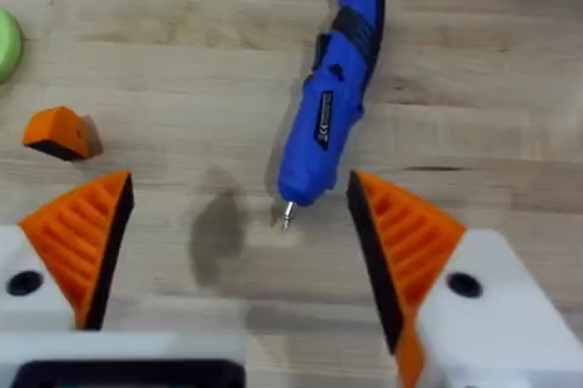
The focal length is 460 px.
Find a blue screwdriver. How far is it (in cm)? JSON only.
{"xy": [348, 45], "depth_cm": 39.1}
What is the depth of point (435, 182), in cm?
41.2
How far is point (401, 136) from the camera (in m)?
0.418
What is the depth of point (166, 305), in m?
0.398
